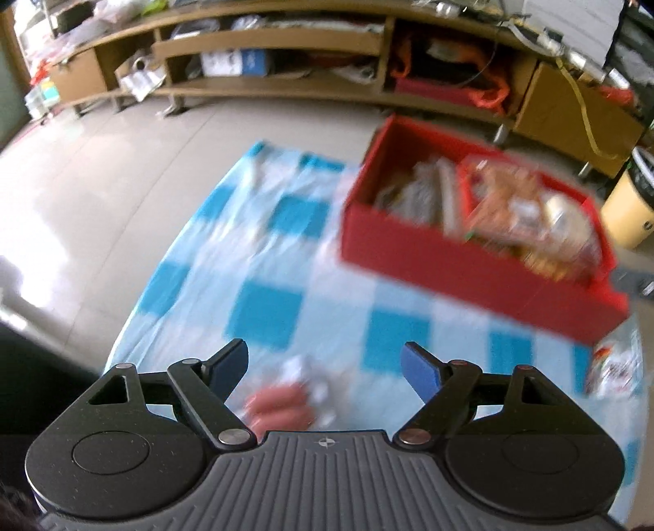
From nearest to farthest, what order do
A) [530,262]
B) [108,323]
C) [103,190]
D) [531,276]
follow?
[531,276], [530,262], [108,323], [103,190]

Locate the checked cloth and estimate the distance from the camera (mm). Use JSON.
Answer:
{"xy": [266, 315], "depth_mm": 244}

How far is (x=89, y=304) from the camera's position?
1.764ft

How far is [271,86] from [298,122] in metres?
0.14

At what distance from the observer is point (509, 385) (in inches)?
3.00

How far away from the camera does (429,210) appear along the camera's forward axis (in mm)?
260

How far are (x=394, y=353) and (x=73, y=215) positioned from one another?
0.97 meters

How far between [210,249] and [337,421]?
0.19 meters

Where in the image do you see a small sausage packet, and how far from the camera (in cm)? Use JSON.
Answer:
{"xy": [286, 402], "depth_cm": 19.8}

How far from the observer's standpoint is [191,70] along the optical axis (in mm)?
793

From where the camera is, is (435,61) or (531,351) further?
(435,61)

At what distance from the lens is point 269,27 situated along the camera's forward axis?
57.9 cm

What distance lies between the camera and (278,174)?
33.8cm

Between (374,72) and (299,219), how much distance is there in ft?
2.21

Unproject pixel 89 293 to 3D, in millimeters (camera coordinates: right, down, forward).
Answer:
(-548, 38, 553)

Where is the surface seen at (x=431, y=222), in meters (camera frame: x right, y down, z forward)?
(0.090, -0.047, 0.250)

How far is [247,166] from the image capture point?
1.130ft

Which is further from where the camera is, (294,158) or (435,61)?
(435,61)

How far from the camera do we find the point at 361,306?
25.0 cm
